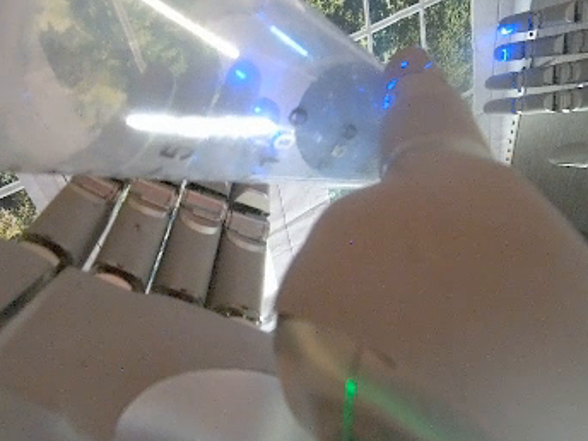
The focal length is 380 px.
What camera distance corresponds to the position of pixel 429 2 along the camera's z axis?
752 mm

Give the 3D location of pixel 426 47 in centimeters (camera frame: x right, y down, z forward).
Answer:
(24.1, -30.7, 78.7)

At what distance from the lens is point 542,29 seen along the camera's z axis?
1.207 feet

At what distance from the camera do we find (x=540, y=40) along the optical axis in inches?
14.59

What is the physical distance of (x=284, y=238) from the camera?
2.507 feet

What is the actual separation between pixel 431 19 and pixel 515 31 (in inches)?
17.18

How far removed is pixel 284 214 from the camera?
74.1cm

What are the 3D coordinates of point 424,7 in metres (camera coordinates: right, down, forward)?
(0.228, -0.360, 0.750)

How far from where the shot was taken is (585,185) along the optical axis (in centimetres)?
196.8

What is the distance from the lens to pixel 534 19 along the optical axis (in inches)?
14.59

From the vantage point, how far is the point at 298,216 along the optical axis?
76.1 cm

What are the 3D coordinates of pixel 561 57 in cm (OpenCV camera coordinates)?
(21.4, -12.6, 36.5)

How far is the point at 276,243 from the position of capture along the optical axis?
2.486ft
